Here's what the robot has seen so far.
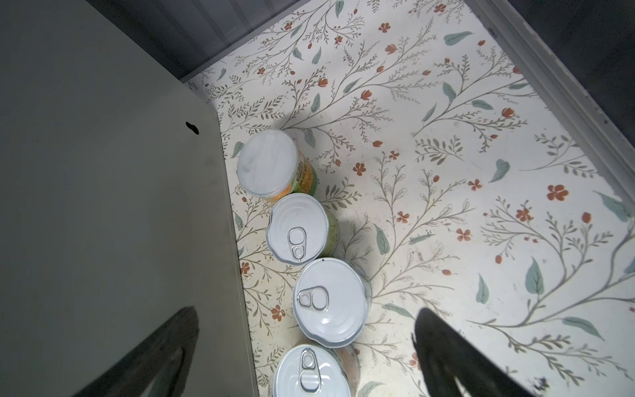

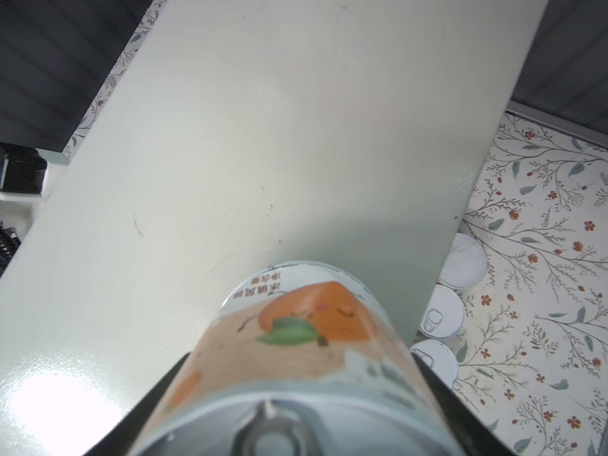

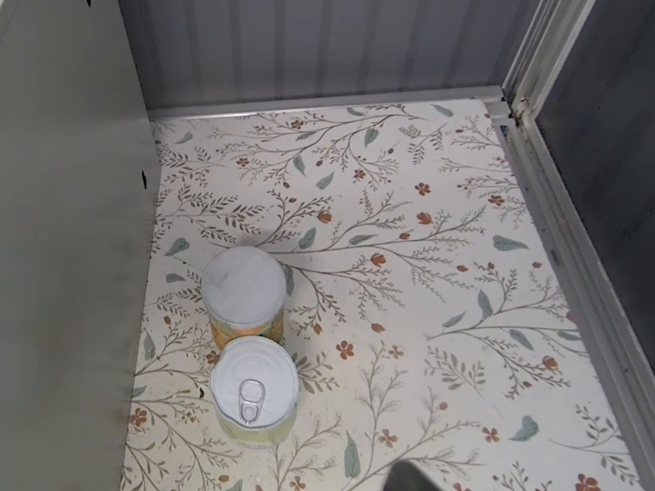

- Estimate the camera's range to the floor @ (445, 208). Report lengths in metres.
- 0.613 m
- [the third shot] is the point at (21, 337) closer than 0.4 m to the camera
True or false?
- True
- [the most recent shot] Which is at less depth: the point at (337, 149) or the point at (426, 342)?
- The point at (426, 342)
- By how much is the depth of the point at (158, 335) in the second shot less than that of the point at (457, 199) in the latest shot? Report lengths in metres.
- 0.491 m
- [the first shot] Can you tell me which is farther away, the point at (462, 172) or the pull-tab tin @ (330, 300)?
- The point at (462, 172)
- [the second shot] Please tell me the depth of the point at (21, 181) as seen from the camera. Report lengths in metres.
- 0.213 m
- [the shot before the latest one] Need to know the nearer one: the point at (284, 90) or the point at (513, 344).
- The point at (284, 90)
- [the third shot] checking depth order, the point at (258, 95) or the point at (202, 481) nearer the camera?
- The point at (202, 481)
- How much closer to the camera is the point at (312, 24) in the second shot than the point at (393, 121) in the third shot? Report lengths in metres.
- 0.534 m
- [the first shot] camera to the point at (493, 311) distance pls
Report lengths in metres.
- 0.219 m
